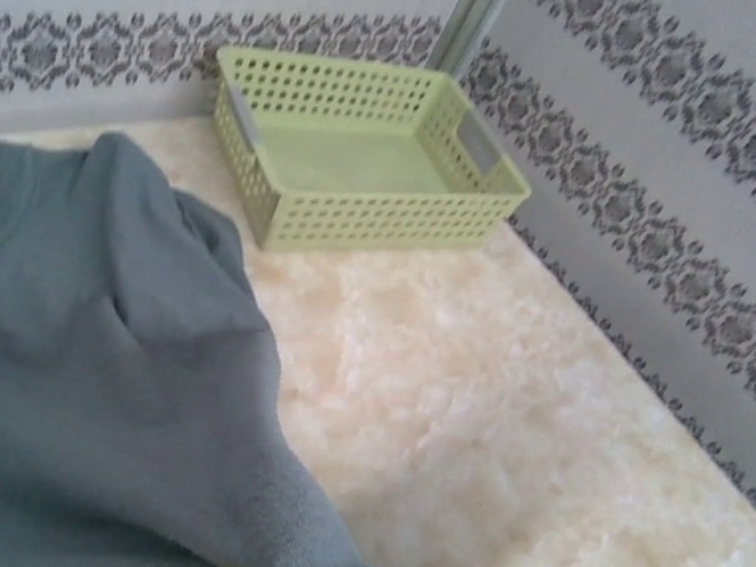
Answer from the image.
> Find the true width of the basket at (350, 153).
A) 19.9 cm B) 30.1 cm
B
> Quick one: depth of the basket at (350, 153)?
A) 71.4 cm B) 131.0 cm C) 38.9 cm D) 240.2 cm
A
> Range to the t-shirt at (99, 342)?
A) 41.8 cm B) 22.0 cm
A
